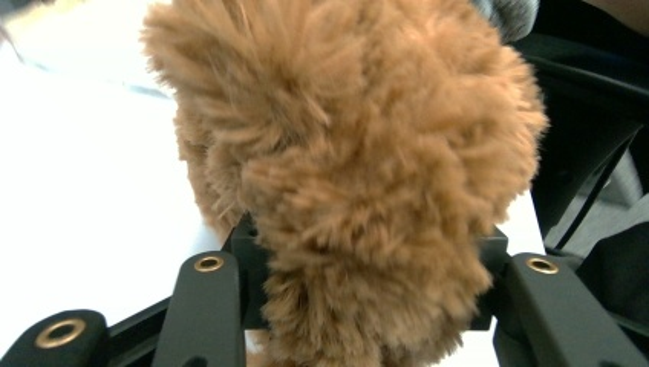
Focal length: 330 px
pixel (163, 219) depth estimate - 8.4 in.
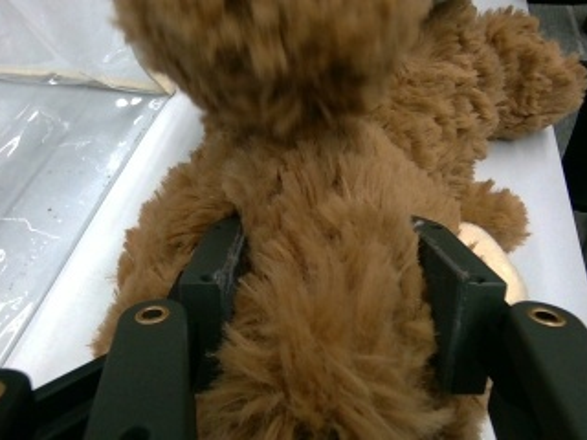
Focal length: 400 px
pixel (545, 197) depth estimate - 9.0 in.
